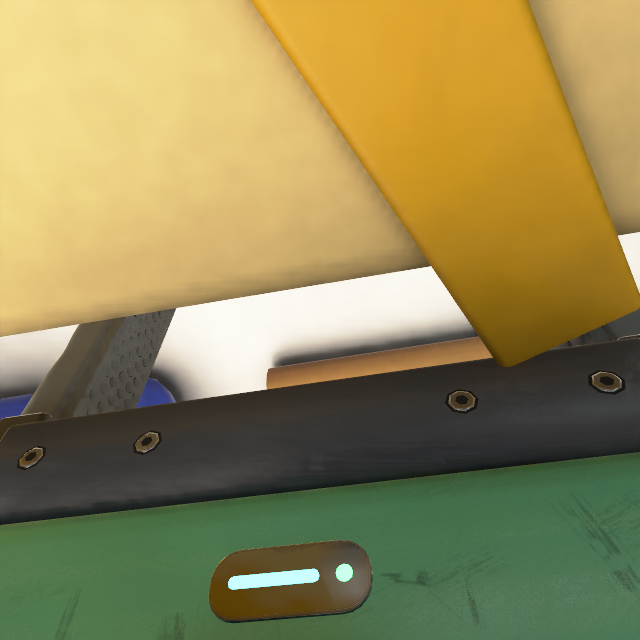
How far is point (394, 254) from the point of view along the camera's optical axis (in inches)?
2.61

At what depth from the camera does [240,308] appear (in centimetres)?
25.8

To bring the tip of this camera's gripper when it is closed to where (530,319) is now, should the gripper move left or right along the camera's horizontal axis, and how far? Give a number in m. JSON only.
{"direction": "right", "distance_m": 0.030}

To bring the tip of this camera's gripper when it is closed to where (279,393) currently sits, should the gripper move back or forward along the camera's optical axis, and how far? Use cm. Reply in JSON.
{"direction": "back", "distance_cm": 8.3}

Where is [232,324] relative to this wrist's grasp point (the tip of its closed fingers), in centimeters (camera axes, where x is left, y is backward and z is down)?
(5.0, -10.1, 2.6)

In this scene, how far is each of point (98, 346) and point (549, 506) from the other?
0.11 m

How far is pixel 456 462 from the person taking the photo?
0.06 meters

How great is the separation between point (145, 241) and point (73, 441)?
0.04 metres

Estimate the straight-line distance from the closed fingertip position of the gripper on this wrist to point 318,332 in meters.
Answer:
0.11

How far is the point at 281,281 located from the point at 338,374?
193mm

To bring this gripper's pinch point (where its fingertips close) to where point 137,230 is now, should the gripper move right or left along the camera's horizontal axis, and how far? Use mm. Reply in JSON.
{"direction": "left", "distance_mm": 25}

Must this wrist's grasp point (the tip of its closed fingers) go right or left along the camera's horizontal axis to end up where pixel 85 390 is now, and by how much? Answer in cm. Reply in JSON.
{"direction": "left", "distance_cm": 5.7}

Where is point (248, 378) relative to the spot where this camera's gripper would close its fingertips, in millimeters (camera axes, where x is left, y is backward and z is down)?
(45, -127, 59)

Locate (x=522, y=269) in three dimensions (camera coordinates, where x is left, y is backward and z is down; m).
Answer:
(-0.027, -0.064, -0.007)

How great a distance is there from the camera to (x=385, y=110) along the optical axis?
5.1cm

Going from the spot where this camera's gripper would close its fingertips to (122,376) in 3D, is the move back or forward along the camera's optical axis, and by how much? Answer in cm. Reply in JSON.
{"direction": "back", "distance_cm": 3.5}

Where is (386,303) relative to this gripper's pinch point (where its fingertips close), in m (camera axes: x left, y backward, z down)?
(-0.035, -0.093, 0.015)

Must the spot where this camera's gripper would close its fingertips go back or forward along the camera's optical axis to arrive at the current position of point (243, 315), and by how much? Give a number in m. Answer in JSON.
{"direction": "forward", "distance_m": 0.097}

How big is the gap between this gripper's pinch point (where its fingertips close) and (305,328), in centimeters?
10.7

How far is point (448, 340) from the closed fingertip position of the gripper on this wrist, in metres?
0.14
